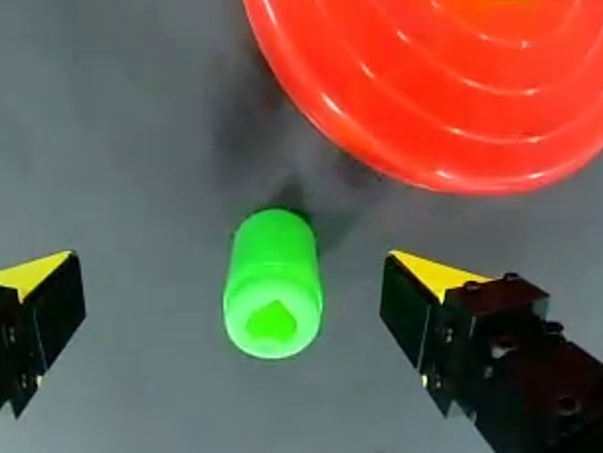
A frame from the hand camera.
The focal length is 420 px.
[INFO] depth order the spot at pixel <256, 204> vs the spot at pixel <315, 88> - farther: the spot at pixel <256, 204>
[INFO] farther item, the spot at pixel <283, 252> vs the spot at pixel <38, 173>: the spot at pixel <38, 173>
[INFO] additional distance the spot at pixel <477, 123> beyond the spot at pixel <467, 295>: 3.0 centimeters
[INFO] estimated depth of the spot at pixel <119, 416>: 16.5 centimeters
